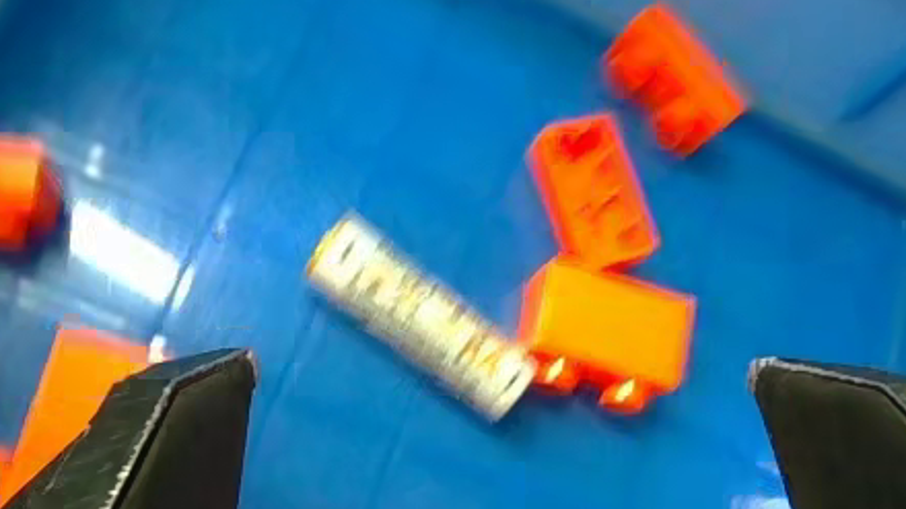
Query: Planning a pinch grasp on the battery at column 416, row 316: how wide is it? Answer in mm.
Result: approximately 16 mm
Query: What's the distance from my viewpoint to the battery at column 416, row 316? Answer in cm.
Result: approximately 16 cm
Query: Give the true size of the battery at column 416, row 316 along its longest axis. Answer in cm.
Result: approximately 5 cm
